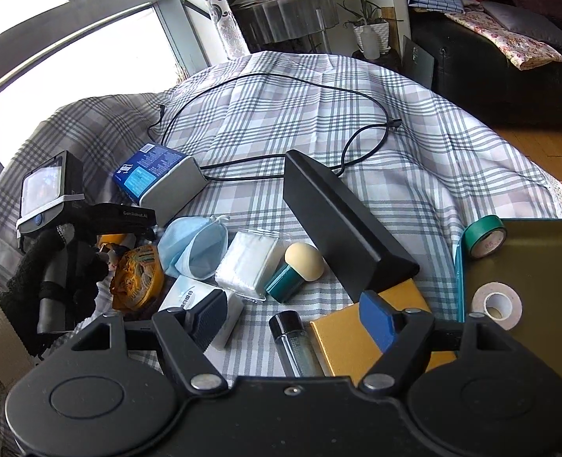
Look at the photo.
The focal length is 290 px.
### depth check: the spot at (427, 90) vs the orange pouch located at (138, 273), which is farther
the spot at (427, 90)

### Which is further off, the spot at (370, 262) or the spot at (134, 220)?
the spot at (134, 220)

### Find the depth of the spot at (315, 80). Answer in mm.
540 mm

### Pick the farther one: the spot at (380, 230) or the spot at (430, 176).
the spot at (430, 176)

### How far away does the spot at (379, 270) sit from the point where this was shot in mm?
195 mm

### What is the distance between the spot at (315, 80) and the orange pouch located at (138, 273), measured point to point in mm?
484 mm

